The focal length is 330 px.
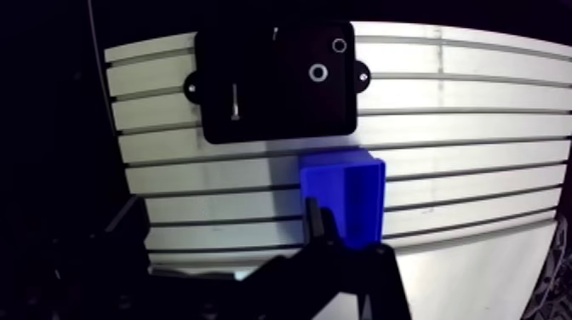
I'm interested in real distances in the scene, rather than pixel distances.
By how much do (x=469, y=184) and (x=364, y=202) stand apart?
7.62 inches

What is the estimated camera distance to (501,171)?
46.3 cm

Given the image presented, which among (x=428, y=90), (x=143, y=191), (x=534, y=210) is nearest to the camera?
(x=428, y=90)

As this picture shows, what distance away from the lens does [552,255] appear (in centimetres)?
51.6

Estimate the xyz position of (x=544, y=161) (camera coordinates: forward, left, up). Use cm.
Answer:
(45.8, -48.2, 1.4)

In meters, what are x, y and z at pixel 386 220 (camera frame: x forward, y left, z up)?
(0.484, -0.161, -0.079)

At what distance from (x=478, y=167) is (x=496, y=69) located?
0.160 m

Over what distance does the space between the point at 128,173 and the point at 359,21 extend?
0.389m

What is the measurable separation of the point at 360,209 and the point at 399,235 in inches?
4.02

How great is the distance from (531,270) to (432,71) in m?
0.500

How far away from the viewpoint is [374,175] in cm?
40.0

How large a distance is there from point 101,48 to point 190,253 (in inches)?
13.40

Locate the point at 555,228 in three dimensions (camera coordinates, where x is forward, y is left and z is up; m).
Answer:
(0.497, -0.570, -0.125)

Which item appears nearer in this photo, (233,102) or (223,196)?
(233,102)

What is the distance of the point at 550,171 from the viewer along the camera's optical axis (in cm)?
46.6

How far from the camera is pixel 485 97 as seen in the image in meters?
0.419

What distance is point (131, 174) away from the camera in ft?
1.467

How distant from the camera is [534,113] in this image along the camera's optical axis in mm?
430

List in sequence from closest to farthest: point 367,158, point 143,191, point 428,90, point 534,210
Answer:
point 367,158
point 428,90
point 143,191
point 534,210

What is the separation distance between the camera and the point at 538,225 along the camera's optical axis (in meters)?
0.496

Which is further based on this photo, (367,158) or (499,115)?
(499,115)

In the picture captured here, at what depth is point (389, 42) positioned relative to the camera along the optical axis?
395mm

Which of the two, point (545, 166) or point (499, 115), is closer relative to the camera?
point (499, 115)
